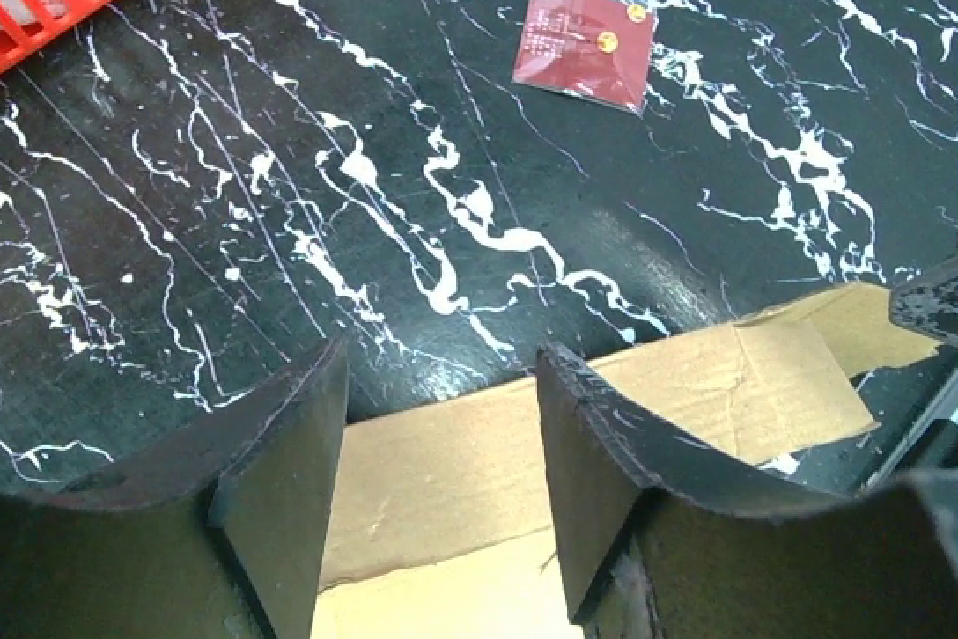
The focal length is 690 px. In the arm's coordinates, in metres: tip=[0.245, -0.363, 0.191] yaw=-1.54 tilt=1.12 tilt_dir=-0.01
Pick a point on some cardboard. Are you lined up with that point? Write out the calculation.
Cardboard: pixel (439, 592)
Where the gripper would land if it went straight down: (406, 399)
Offset right in the image: about 0.016 m
Offset up in the image: about -0.084 m
Image right, in the arm's axes = (cos(yaw), sin(yaw)) = (cos(-1.54), sin(-1.54)) = (0.031, -1.000)
Image up, in the arm's axes = (-sin(yaw), cos(yaw)) = (1.000, 0.031)
Move = offset right * image right + offset up * image up = 0.016 * (0.031, -1.000) + (-0.084) * (1.000, 0.031) = (-0.084, -0.019) m
Goal = tip + move = (0.245, -0.363) + (-0.084, -0.019) = (0.161, -0.382) m
Distance to move = sqrt((-0.084)^2 + (-0.019)^2) = 0.086 m
Lined up (within 0.02 m)? 0.086 >= 0.02, so no
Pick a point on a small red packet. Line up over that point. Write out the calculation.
Small red packet: pixel (589, 29)
Where the gripper would land if it went straight down: (406, 399)
Offset right in the image: about 0.090 m
Offset up in the image: about 0.193 m
Image right, in the arm's axes = (cos(yaw), sin(yaw)) = (cos(-1.54), sin(-1.54)) = (0.031, -1.000)
Image up, in the arm's axes = (-sin(yaw), cos(yaw)) = (1.000, 0.031)
Move = offset right * image right + offset up * image up = 0.090 * (0.031, -1.000) + 0.193 * (1.000, 0.031) = (0.196, -0.084) m
Goal = tip + move = (0.245, -0.363) + (0.196, -0.084) = (0.441, -0.447) m
Distance to move = sqrt(0.196^2 + (-0.084)^2) = 0.213 m
Lined up before moving (within 0.02 m)? 0.213 >= 0.02, so no
